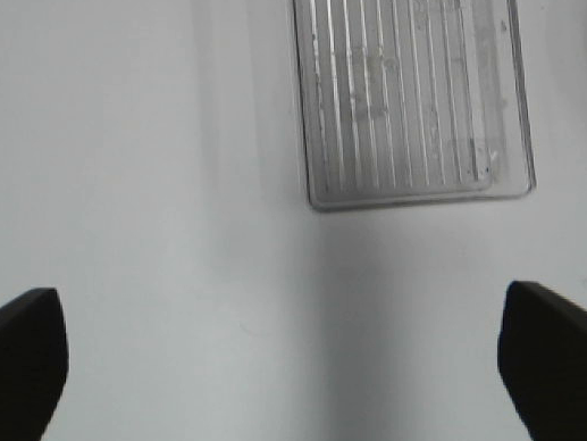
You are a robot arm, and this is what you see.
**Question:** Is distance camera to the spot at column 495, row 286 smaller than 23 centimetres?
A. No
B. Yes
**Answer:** A

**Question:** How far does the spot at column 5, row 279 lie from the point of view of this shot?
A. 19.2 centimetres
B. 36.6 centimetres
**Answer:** B

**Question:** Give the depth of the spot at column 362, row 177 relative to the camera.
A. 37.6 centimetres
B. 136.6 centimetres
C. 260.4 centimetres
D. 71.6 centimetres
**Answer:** A

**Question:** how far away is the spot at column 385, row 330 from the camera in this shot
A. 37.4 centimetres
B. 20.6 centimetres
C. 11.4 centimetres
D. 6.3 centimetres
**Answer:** A

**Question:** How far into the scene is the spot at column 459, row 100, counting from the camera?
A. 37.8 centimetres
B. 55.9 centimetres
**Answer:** A

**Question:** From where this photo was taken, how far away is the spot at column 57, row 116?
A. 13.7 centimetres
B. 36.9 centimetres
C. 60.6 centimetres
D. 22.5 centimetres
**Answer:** B

